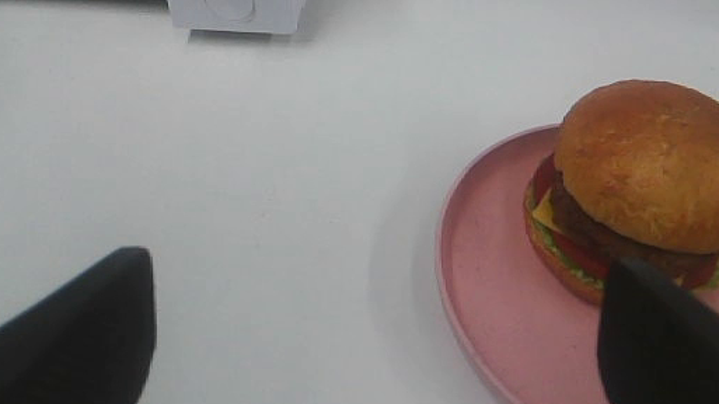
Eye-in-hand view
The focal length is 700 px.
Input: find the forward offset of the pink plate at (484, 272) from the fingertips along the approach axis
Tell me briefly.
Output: Close to 22.7 centimetres.
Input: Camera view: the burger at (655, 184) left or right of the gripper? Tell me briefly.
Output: It's right for the burger at (655, 184).
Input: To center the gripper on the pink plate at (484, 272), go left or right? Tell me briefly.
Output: Confirmed: right.
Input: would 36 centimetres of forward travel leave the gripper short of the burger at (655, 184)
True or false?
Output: false
